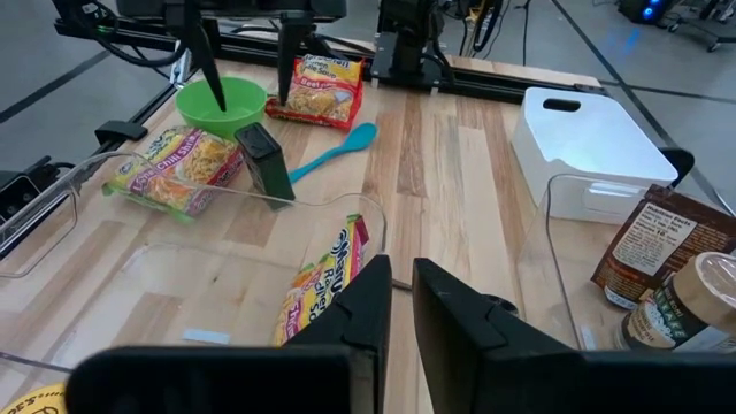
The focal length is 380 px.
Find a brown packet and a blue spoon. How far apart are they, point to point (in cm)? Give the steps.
Brown packet: pixel (673, 229), depth: about 33.0 cm
Blue spoon: pixel (359, 139), depth: about 53.3 cm
Gap across the image: about 30.7 cm
Depth gap = 53.3 - 33.0 = 20.3 cm
Total distance = sqrt(gap across the image^2 + depth gap^2) = sqrt(30.7^2 + 20.3^2) = 36.8 cm
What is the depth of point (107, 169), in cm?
44.9
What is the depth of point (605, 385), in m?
0.04
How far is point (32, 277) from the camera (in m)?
0.34
